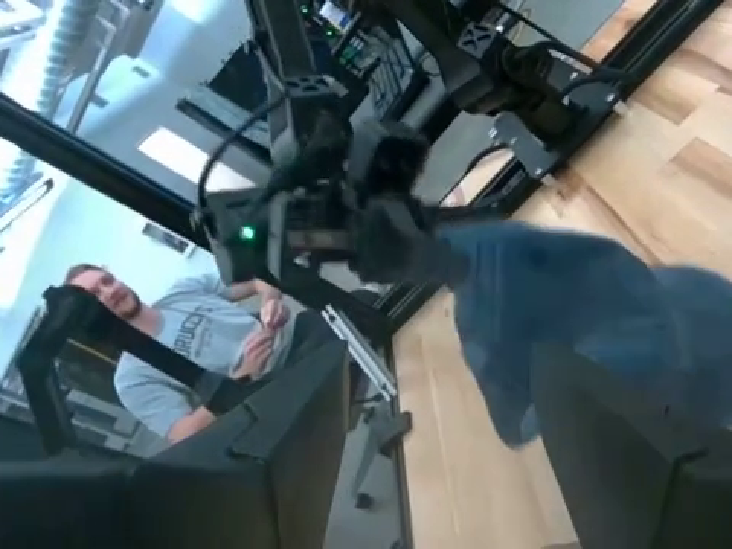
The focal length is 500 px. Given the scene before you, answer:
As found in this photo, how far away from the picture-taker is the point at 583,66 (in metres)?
0.588

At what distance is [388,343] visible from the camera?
706mm

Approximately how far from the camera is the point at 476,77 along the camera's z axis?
504 mm

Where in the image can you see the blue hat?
[609,339]

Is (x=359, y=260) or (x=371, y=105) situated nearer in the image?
(x=359, y=260)

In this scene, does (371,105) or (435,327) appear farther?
(371,105)

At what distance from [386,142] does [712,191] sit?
0.268 m

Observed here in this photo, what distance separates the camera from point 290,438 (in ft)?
0.210

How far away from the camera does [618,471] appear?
70 mm

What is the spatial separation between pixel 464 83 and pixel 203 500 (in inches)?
21.13

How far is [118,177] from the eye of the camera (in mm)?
582

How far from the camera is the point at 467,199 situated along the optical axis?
716 millimetres

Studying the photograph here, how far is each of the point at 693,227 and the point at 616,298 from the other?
183 mm

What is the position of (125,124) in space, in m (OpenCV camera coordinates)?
(-2.304, -1.446, 4.899)

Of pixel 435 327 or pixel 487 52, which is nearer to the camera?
pixel 487 52

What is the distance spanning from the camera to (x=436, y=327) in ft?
2.059

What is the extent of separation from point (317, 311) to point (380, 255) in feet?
1.218

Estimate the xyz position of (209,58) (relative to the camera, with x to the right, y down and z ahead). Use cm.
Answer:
(-147.8, -205.2, 479.4)

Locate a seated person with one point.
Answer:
(180, 345)
